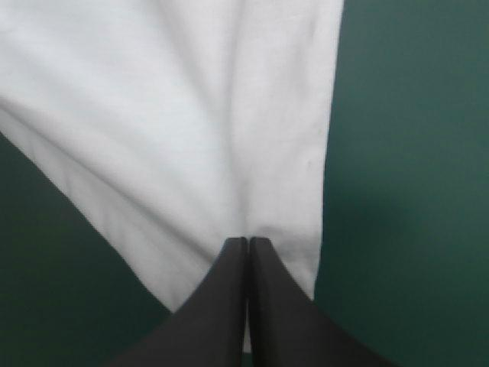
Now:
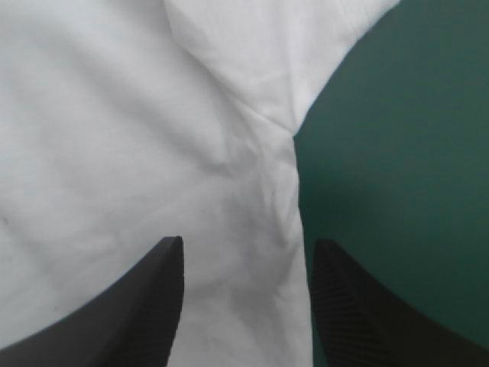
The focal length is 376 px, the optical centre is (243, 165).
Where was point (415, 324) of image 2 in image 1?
on the gripper
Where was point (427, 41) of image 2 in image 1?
out of view
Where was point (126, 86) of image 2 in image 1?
out of view
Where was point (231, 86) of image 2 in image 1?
out of view
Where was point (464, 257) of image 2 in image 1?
out of view
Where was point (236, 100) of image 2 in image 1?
out of view
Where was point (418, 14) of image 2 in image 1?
out of view
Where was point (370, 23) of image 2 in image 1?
out of view
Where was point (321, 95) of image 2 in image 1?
out of view
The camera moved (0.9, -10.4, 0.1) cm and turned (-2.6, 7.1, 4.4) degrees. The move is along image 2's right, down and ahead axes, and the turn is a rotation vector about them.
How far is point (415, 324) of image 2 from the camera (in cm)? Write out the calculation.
In image 1: it moves with the camera, so can't triangulate
Estimated depth ≈ 7.3 cm
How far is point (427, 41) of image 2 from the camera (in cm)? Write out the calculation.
In image 1: out of view, so can't triangulate
Estimated depth ≈ 14.4 cm
